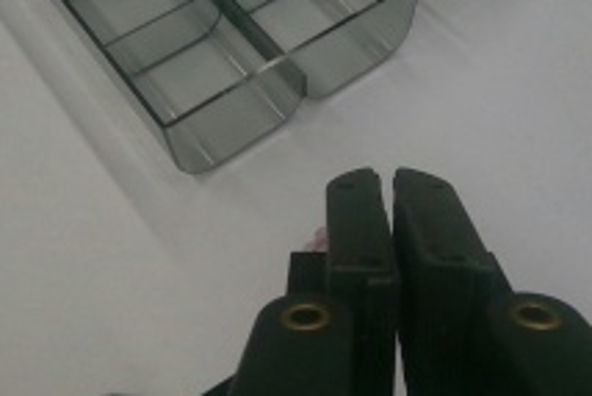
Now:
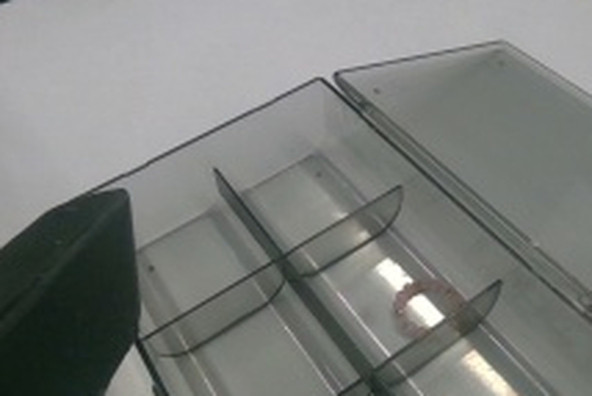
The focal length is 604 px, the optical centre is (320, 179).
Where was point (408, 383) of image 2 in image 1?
[255, 14]
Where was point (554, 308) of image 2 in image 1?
out of view
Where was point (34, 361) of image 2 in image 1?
on the gripper
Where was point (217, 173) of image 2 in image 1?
out of view
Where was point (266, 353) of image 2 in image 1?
out of view
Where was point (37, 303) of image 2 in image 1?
on the gripper
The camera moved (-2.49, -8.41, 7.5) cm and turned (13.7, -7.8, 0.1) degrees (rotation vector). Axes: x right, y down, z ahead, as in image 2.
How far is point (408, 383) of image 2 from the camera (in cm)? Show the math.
Same point in image 1: (255, 14)
Lens distortion: small
Corrected for the turn = (255, 14) rotated by (-13.7, 7.8, -0.1) degrees = (339, 163)
Disparity in y = 163 - 383 = -220 px
Pixels from centre = 163 - 179 = -16 px
Depth = (focal length · move down - pixels from centre · move ahead) / disparity = (604 · (-8.41) - (-16) · 7.5) / (-220) = (-5079.64 - (-120)) / (-220) = -4959.64 / (-220) = 22.5 cm
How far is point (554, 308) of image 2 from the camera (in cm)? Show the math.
Same point in image 1: out of view, so can't triangulate
Estimated depth ≈ 20.4 cm
